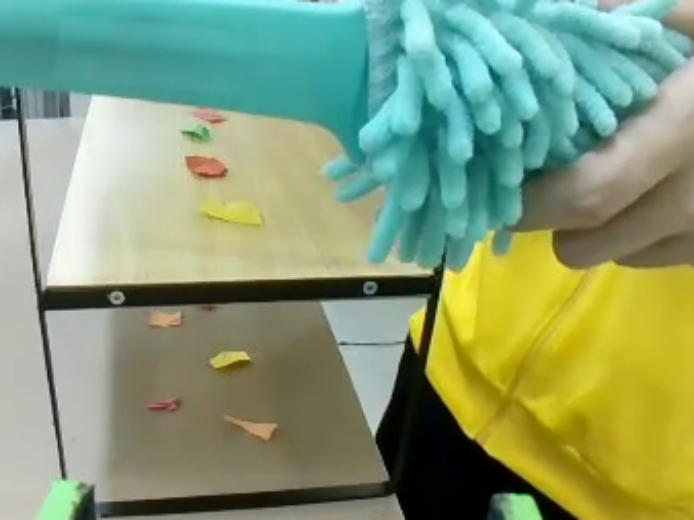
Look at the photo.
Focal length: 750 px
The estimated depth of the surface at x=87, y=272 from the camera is 14.1 in.
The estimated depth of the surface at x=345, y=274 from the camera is 13.8 in.
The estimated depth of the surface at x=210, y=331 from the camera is 23.7 in.
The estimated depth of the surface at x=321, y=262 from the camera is 14.0 in.
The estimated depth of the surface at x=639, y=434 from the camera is 16.3 in.
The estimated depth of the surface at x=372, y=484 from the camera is 17.3 in.
